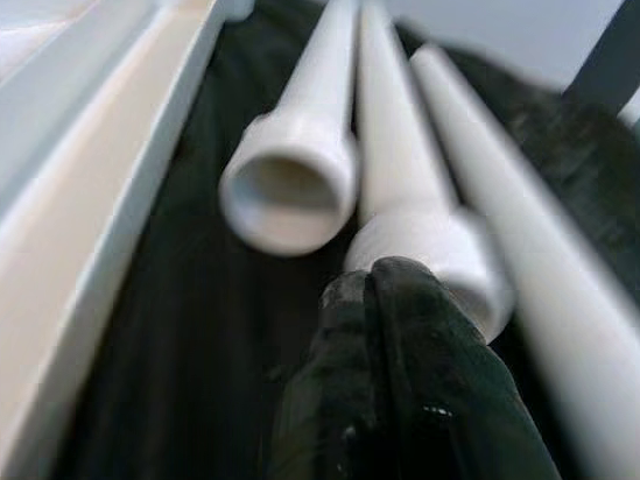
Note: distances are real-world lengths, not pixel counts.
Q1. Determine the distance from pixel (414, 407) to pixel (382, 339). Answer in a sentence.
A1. The real-world distance between pixel (414, 407) and pixel (382, 339) is approximately 0.5 inches.

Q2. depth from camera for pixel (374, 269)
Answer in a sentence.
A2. The image puts pixel (374, 269) at a depth of 3.4 inches.

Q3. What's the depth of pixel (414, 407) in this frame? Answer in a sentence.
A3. From the viewpoint of this photo, pixel (414, 407) is 2.3 inches away.

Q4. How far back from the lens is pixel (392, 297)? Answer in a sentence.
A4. Relative to the camera, pixel (392, 297) sits at a depth of 2.9 inches.

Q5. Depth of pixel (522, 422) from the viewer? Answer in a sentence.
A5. Measured from the camera, pixel (522, 422) is 2.2 inches away.

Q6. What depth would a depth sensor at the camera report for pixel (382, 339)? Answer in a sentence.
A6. By my estimate, pixel (382, 339) is 2.7 inches from the camera.

